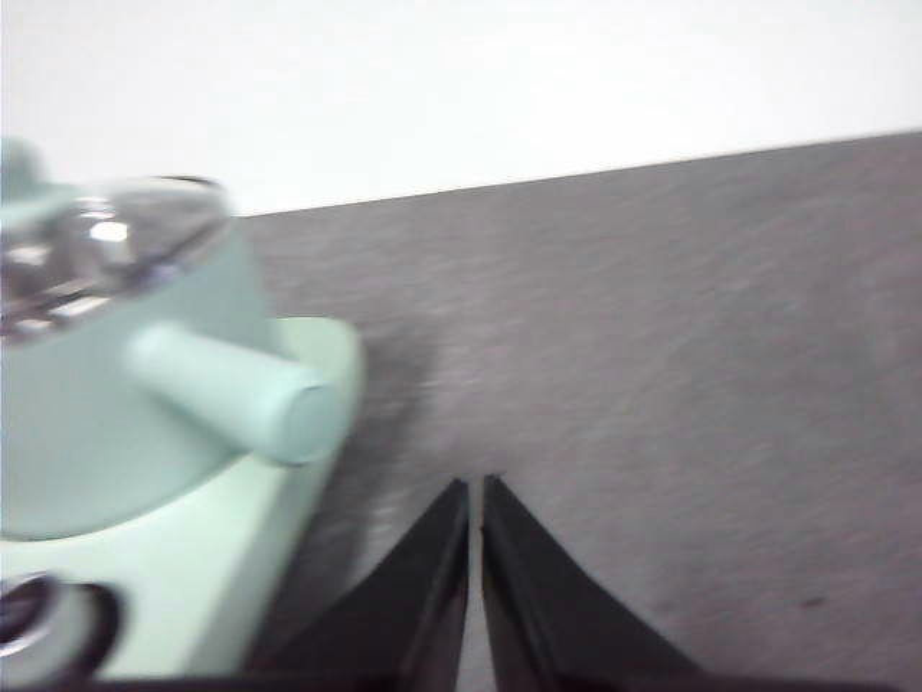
the small steamer @ [101, 391] depth: 9.0 in
the small steamer @ [101, 391] left or right of hand: Left
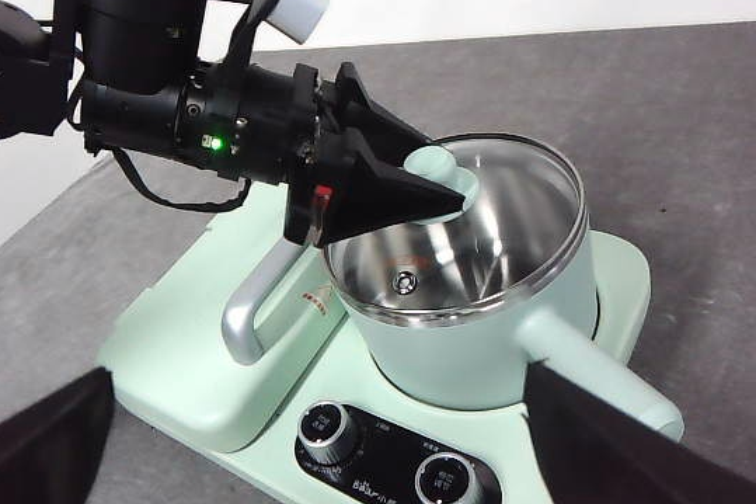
the lid @ [518, 200] depth: 15.3 in
the lid @ [518, 200] left or right of hand: Right
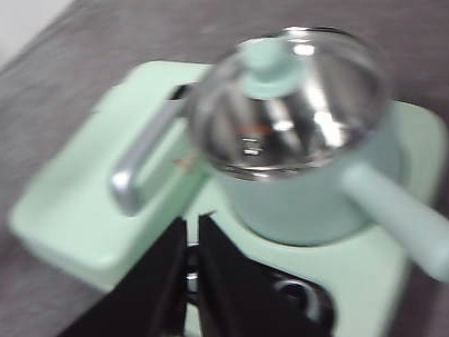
the lid @ [292, 101] depth: 14.6 in
the lid @ [292, 101] left or right of hand: Right
